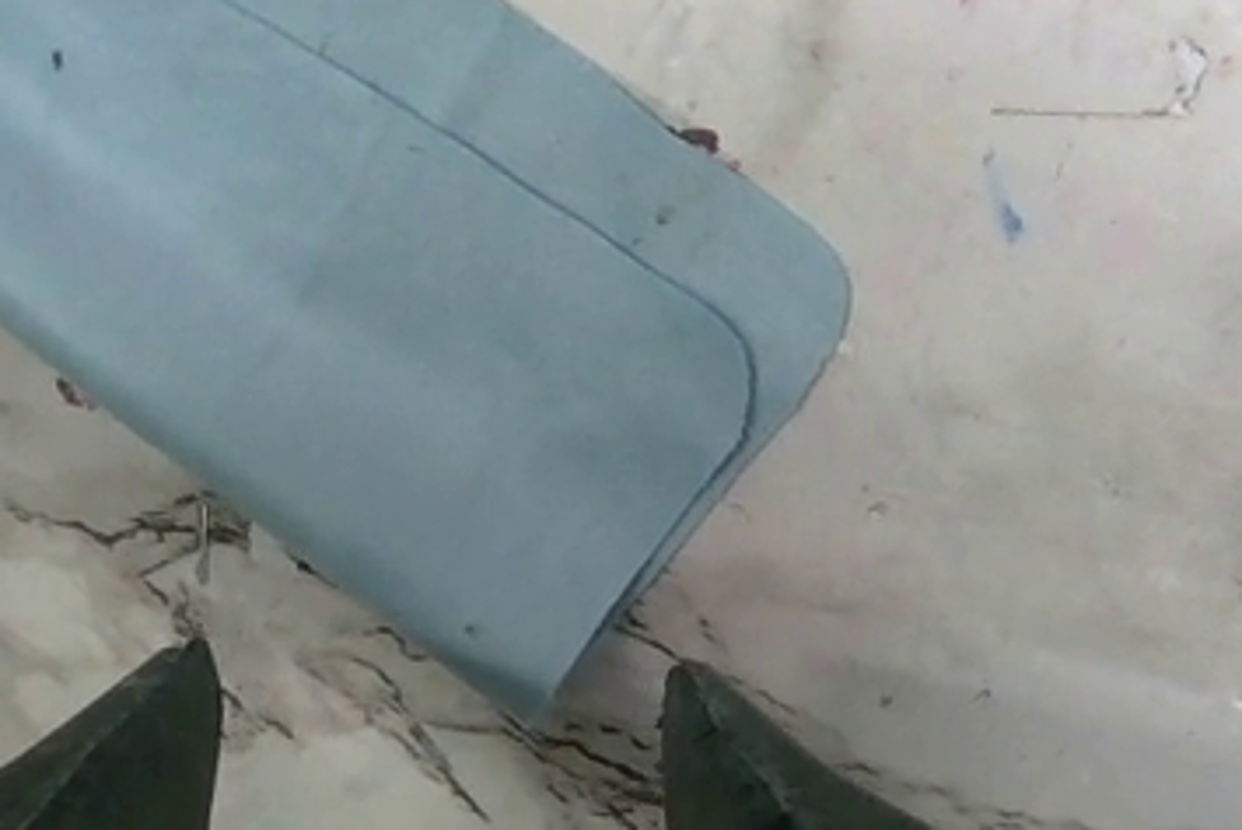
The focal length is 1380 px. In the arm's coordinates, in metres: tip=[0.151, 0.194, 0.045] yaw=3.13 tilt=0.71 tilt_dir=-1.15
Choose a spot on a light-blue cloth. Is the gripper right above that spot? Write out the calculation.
Light-blue cloth: at (341, 229)
Spot straight below the gripper: (529, 611)
Gap right in the picture ≈ -0.024 m
Gap up in the picture ≈ 0.049 m
Picture right, in the arm's axes = (cos(yaw), sin(yaw)) = (cos(3.13), sin(3.13)) = (-1.000, 0.012)
Picture up, in the arm's axes = (-sin(yaw), cos(yaw)) = (-0.012, -1.000)
Move = gap right × picture right + gap up × picture up = -0.024 × (-1.000, 0.012) + 0.049 × (-0.012, -1.000) = (0.023, -0.049) m
Goal = tip + move = (0.151, 0.194) + (0.023, -0.049) = (0.174, 0.145) m
Distance to move = √(0.023² + (-0.049)²) = 0.054 m
Lined up (within 0.02 m)? 0.054 ≥ 0.02, so no
